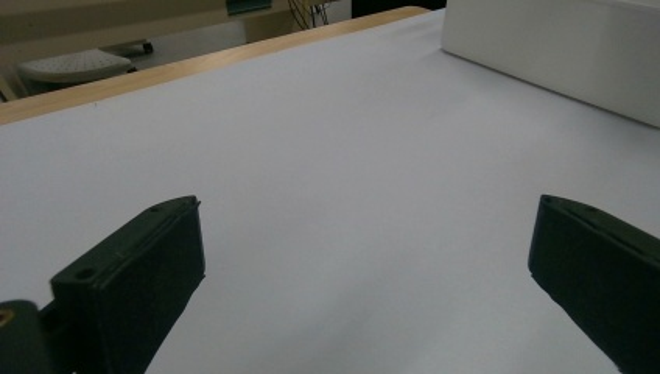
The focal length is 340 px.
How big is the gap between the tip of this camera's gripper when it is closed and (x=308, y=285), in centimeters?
8.7

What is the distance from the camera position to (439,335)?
16.6 cm

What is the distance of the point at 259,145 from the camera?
0.279 meters

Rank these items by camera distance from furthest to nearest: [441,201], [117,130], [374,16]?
[374,16] > [117,130] > [441,201]

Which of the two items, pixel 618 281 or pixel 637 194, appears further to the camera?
pixel 637 194

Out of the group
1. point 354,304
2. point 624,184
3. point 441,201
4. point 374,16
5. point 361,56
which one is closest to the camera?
point 354,304

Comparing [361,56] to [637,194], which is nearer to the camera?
[637,194]

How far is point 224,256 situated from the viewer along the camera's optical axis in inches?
7.74

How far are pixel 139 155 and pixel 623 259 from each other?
0.291 m

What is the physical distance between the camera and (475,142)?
291 millimetres

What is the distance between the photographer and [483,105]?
0.341 meters

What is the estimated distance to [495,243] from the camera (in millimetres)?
210

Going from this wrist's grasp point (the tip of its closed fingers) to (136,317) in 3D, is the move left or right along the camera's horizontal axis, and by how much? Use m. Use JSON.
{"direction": "left", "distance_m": 0.046}

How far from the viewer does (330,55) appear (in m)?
0.423

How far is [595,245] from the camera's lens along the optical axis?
73 mm

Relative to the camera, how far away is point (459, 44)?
1.369 feet

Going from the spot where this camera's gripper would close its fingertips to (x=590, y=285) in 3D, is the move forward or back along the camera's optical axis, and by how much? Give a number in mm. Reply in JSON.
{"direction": "back", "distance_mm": 39}

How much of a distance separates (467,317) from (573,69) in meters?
0.304

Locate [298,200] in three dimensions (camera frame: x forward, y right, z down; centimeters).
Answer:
(23.3, -2.2, 0.9)

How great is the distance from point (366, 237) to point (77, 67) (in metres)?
1.852

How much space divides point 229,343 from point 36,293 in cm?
10.9

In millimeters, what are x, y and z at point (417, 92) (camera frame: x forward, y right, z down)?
(355, 92, -99)

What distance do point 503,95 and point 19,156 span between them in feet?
1.448

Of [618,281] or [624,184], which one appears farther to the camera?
[624,184]

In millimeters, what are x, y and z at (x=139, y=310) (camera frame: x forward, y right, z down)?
(64, -36, 23)

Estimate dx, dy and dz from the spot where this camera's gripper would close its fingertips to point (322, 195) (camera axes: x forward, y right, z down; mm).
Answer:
(123, -15, -2)

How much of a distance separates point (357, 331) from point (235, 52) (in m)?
0.429
